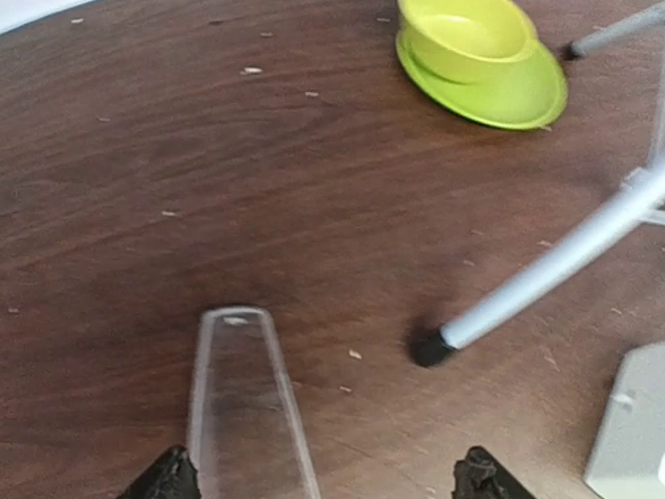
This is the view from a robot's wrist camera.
(1) camera to the spot at pixel 225,256 distance pls
In millimetres, please.
Solution: 276 millimetres
(2) camera to the spot at pixel 528,481 distance pls
In millimetres, please.
Solution: 232 millimetres
(3) How much more depth does the spot at pixel 315,127 have than the spot at pixel 299,495, in millimetres?
Solution: 98 millimetres
(4) Which one is closer up, the spot at pixel 420,161 or the spot at pixel 32,419?
Solution: The spot at pixel 32,419
